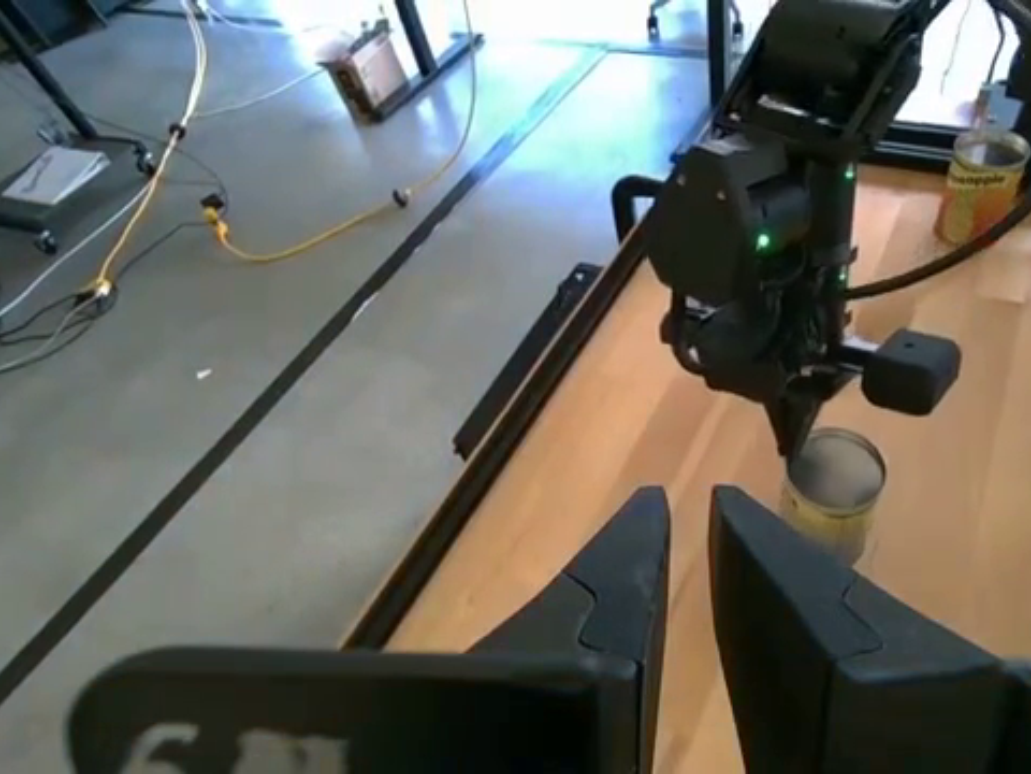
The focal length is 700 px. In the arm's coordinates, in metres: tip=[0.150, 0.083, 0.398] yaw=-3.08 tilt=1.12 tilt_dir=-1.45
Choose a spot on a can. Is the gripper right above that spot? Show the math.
Can: pixel (834, 474)
Spot straight below the gripper: below the picture
Error right in the picture ≈ 0.101 m
Error up in the picture ≈ 0.223 m
Picture right, in the arm's axes = (cos(yaw), sin(yaw)) = (cos(-3.08), sin(-3.08)) = (-0.998, -0.062)
Picture up, in the arm's axes = (-sin(yaw), cos(yaw)) = (0.062, -0.998)
Move = error right × picture right + error up × picture up = 0.101 × (-0.998, -0.062) + 0.223 × (0.062, -0.998) = (-0.087, -0.229) m
Target = tip + move = (0.150, 0.083) + (-0.087, -0.229) = (0.063, -0.146) m
Length of the move = √((-0.087)² + (-0.229)²) = 0.245 m
Lined up (within 0.02 m)? 0.245 ≥ 0.02, so no
